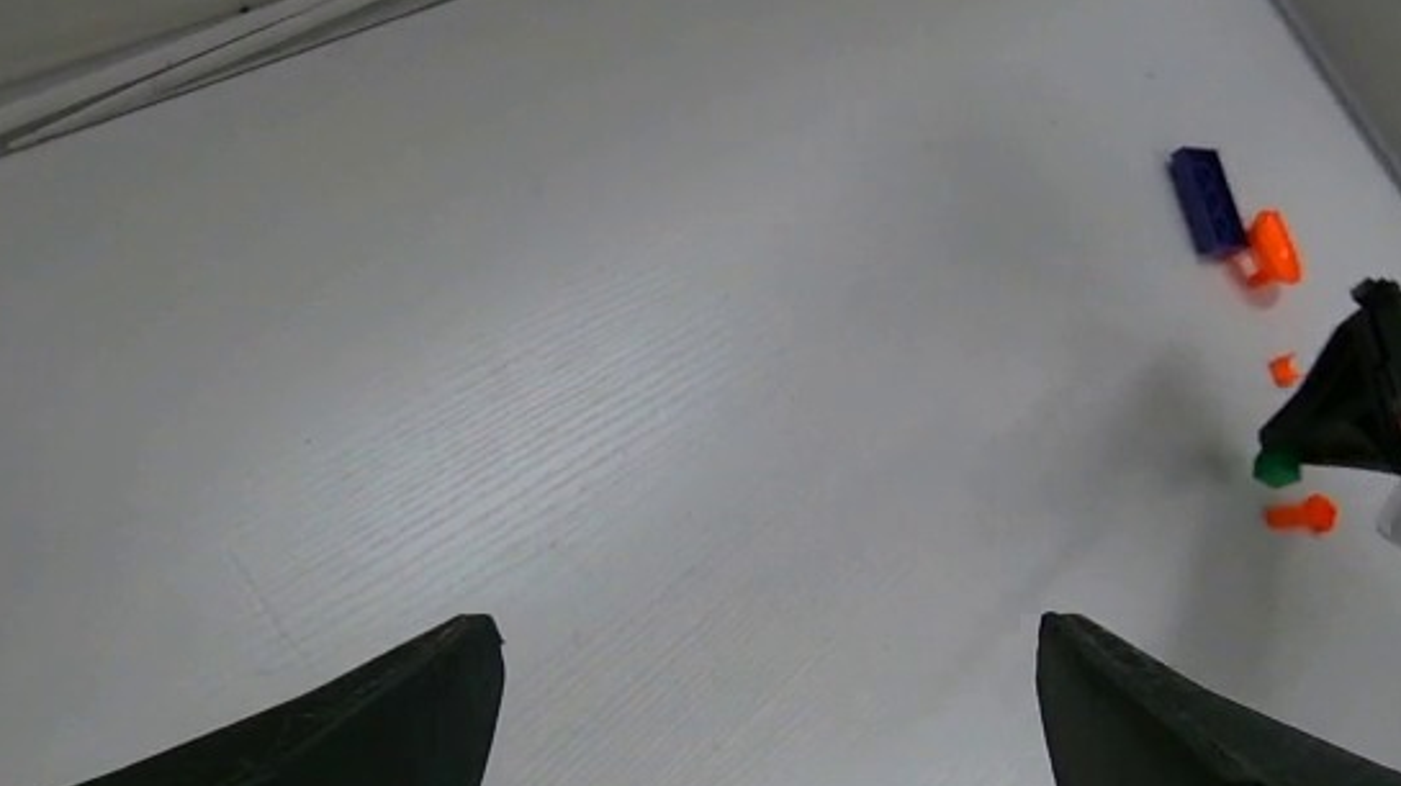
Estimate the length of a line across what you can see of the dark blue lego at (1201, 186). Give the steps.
Real size: about 6.7 cm
Opposite edges: (1189, 148), (1225, 255)
Size in pixels = sqrt((1225 - 1189)^2 + (255 - 148)^2) = 113 px
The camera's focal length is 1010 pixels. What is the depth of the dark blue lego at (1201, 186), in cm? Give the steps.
Distance from the camera = focal length * real size / size in pixels = 1010 * 6.7 / 113 = 59.9 cm
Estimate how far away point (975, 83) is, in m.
0.523
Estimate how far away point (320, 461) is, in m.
0.332
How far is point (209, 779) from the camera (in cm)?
8.6
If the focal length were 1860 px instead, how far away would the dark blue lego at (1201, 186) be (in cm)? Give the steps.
Distance from the camera = focal length * real size / size in pixels = 1860 * 6.7 / 113 = 110.3 cm
